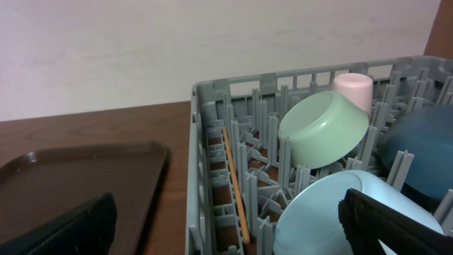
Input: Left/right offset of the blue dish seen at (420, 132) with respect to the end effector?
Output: Right: 213 millimeters.
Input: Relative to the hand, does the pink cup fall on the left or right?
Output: Right.
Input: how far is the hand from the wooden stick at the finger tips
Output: 179 millimeters.
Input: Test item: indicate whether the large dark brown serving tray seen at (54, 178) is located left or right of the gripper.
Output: Left.
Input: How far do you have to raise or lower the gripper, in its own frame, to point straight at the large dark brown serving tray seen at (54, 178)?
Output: Down: 181 millimeters.
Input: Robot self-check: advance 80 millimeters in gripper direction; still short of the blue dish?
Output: Yes.
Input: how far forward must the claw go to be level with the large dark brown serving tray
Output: 257 millimeters.
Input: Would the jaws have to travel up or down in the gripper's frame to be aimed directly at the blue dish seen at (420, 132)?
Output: Down.
